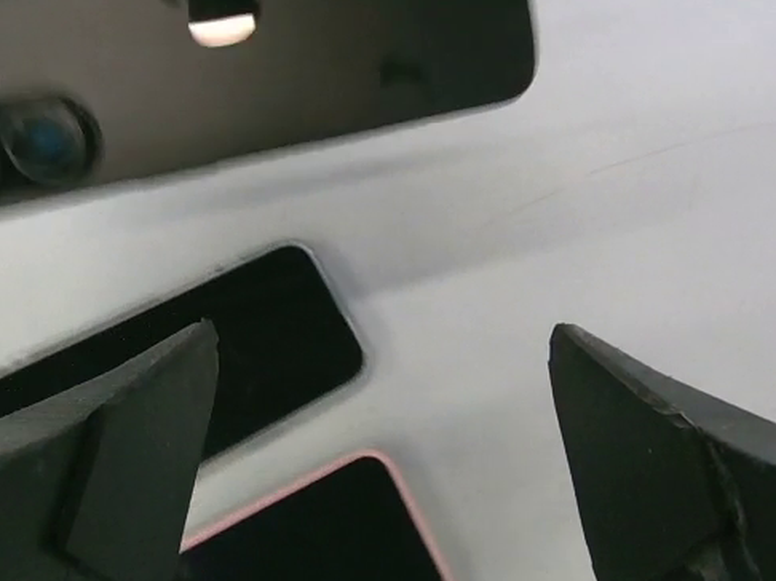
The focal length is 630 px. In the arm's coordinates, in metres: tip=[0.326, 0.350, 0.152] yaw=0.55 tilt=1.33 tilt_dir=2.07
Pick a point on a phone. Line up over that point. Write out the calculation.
Phone: at (328, 562)
Where the gripper would land: (317, 434)
Offset right in the picture ≈ 0.005 m
Offset up in the picture ≈ -0.049 m
Picture right, in the arm's axes = (cos(yaw), sin(yaw)) = (cos(0.55), sin(0.55)) = (0.853, 0.523)
Picture up, in the arm's axes = (-sin(yaw), cos(yaw)) = (-0.523, 0.853)
Move = offset right × picture right + offset up × picture up = 0.005 × (0.853, 0.523) + (-0.049) × (-0.523, 0.853) = (0.030, -0.039) m
Target = tip + move = (0.326, 0.350) + (0.030, -0.039) = (0.356, 0.311) m
Distance to move = √(0.030² + (-0.039)²) = 0.049 m
Lined up before moving (within 0.02 m)? 0.049 ≥ 0.02, so no
